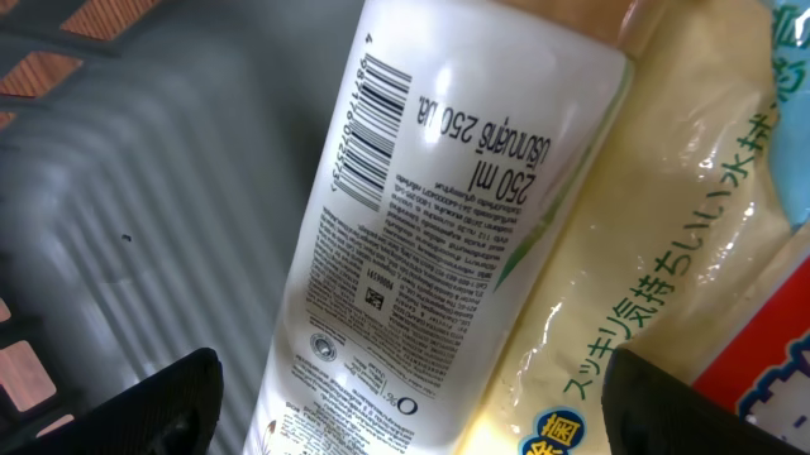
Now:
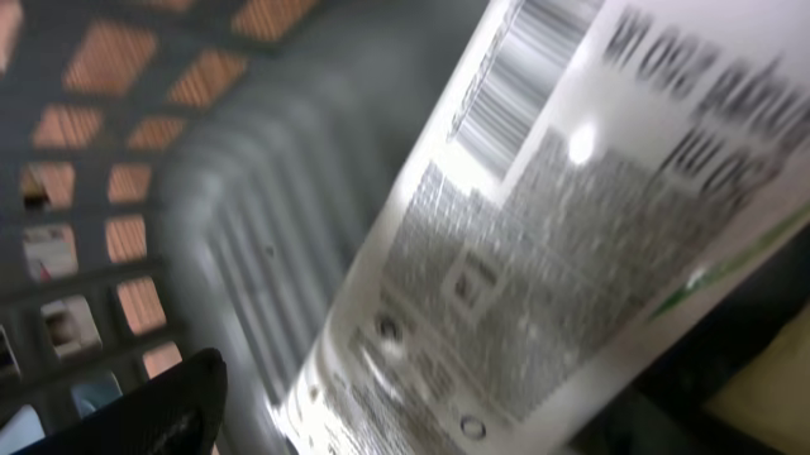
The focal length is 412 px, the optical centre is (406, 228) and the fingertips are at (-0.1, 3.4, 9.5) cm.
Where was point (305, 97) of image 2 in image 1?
[149, 93]
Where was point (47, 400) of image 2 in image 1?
out of view
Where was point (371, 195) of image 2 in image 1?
[221, 182]
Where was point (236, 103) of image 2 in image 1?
[73, 97]
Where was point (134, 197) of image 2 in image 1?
out of view
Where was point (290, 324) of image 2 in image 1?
[155, 307]
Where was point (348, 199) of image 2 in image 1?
[200, 186]
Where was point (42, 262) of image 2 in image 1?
out of view
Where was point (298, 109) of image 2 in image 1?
[143, 103]
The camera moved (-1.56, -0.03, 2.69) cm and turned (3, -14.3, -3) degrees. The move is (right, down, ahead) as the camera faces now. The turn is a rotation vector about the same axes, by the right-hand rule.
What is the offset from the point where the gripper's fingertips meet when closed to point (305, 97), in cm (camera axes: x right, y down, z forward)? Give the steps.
Same point in image 1: (149, 93)
Lens distortion: small
Corrected for the turn = (149, 93) rotated by (-3, 14.3, 3) degrees = (283, 120)
Disparity in y = 120 - 97 = 23 px
Pixels from centre = 120 - 228 = -108 px
Depth = (focal length * move down - pixels from centre * move ahead) / disparity = (412 * (-0.03) - (-108) * 2.69) / 23 = (-12.36 - (-290.52)) / 23 = 278.16 / 23 = 12.1 cm
Right of the camera = (x - centre x) * depth / focal length = (305 - 406) * 12.1 / 412 = -3.0 cm
Down from the camera = (y - centre y) * depth / focal length = (97 - 228) * 12.1 / 412 = -3.8 cm
From the fingertips = (right, down, depth) - fingertips = (-3.0, -3.8, 12.1) - (-0.1, 3.4, 9.5) = (-2.9, -7.2, 2.6) cm
Between the fingers? no
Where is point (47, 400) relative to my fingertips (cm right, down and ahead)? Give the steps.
Same point in image 1: out of view, so can't triangulate
Depth: about 13.8 cm
Right of the camera: about -12.2 cm
Down from the camera: about 5.8 cm
From the fingertips = (right, down, depth) - fingertips = (-12.2, 5.8, 13.8) - (-0.1, 3.4, 9.5) = (-12.1, 2.4, 4.3) cm
Between the fingers? no
